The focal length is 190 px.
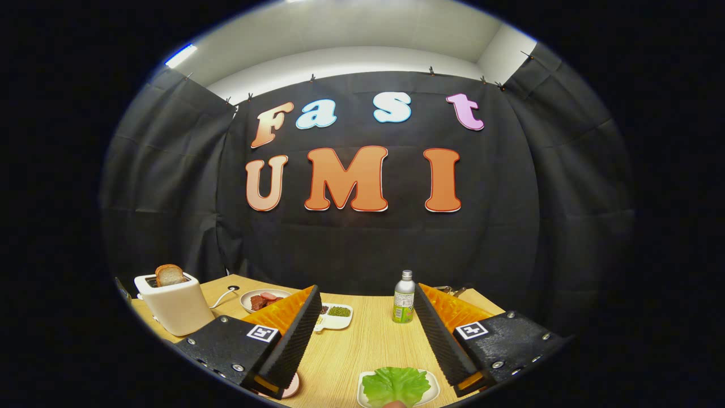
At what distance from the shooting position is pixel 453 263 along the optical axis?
2.365ft

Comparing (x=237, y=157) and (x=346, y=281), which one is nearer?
(x=346, y=281)

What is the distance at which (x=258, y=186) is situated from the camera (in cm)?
91.0

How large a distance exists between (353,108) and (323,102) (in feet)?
0.69

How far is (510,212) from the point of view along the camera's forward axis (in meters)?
0.68

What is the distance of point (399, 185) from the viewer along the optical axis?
0.77 metres

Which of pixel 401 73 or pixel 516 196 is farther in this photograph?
pixel 401 73

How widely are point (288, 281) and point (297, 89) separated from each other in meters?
1.36

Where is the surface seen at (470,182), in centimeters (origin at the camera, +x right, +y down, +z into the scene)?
(44.6, -14.9, 72.2)

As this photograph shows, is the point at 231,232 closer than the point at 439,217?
No

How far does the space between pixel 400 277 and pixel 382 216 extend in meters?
0.32

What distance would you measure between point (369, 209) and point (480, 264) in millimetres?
581

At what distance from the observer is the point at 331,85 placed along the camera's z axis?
2.851ft

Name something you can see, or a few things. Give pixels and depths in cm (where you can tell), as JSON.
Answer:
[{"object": "silver-capped bottle", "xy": [404, 305], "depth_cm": 43.8}, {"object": "white plate", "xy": [250, 295], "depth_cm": 51.7}, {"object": "white toaster", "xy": [176, 303]}, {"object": "small white tray", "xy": [434, 389]}, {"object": "pink plate", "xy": [292, 388]}, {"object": "wooden table", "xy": [363, 345], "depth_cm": 33.8}]

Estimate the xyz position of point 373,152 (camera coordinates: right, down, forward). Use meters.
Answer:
(0.022, -0.302, 0.784)

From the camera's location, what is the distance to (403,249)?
2.485 feet

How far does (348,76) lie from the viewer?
2.801 feet

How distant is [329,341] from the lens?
350 mm
